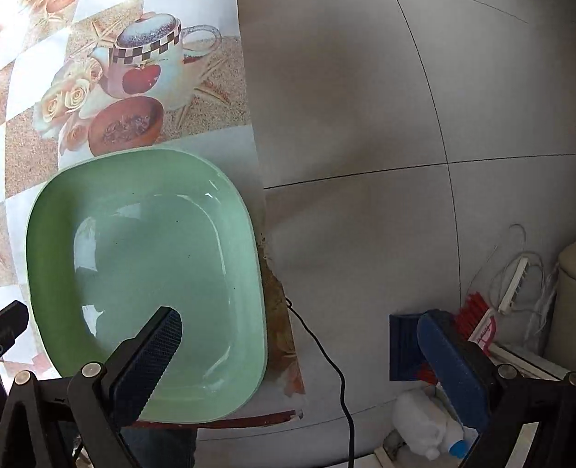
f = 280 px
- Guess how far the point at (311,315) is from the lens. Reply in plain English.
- It's roughly 631 millimeters from the lens.
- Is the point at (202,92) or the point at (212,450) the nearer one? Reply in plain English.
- Closer: the point at (202,92)
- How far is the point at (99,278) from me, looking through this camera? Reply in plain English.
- Maybe 147 millimeters.
